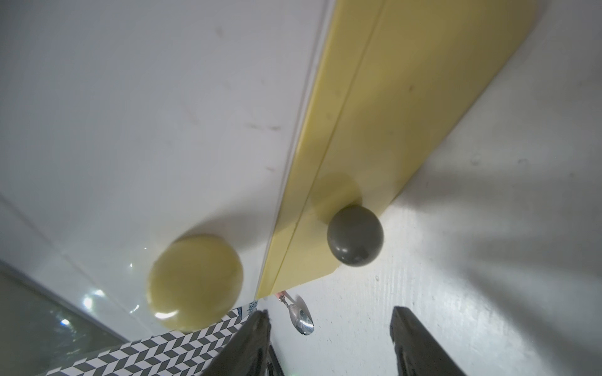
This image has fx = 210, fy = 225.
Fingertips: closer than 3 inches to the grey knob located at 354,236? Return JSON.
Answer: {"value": true}
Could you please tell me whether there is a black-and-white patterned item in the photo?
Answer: Yes, there is an item with a black-and-white pattern near the bottom left.
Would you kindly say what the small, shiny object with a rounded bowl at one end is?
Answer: It looks like a spoon.
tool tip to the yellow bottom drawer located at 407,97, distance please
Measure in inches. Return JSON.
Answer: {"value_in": 3.5}
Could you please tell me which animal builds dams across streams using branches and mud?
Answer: The beaver
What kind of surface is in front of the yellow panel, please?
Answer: A plain, pale whitish surface
